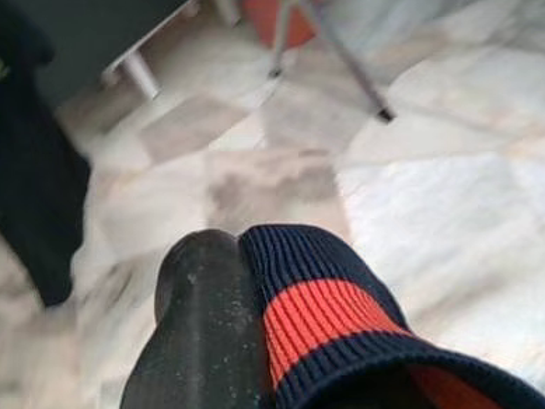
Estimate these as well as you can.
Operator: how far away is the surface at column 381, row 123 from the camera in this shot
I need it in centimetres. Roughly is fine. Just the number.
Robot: 129
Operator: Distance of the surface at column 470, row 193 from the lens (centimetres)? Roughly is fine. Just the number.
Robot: 109
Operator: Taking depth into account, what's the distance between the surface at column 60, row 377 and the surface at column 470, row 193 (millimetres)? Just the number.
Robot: 882
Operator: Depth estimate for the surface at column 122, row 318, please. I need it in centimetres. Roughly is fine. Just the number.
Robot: 117
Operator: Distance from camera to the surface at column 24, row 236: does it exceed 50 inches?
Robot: Nope.
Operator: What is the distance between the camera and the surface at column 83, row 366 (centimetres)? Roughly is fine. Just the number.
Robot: 112
